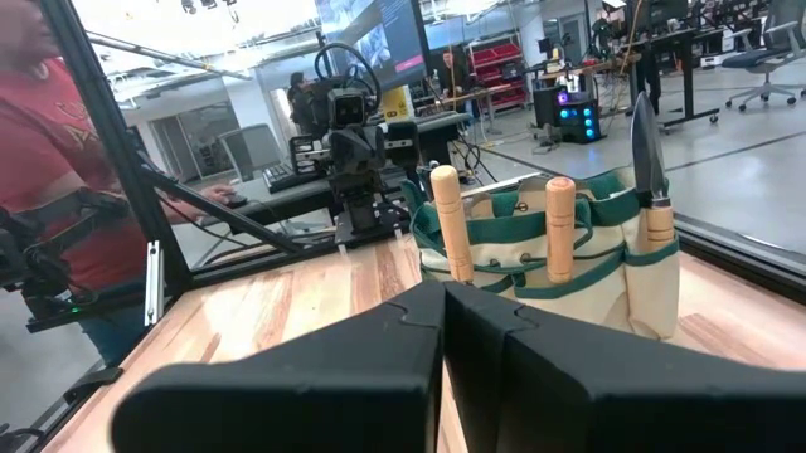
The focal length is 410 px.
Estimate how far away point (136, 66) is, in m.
3.868
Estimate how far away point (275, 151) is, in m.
3.099
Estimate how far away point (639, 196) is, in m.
0.282
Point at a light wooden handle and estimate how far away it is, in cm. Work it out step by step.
Pixel: (659, 214)
Edges: (659, 208), (661, 248)
Size in the image = √((661 − 659)² + (248 − 208)²) = 40 px
True size ≈ 2.8 cm
Distance from the camera = focal length × true size ÷ size in the image = 410 × 2.8 ÷ 40 = 28.7 cm
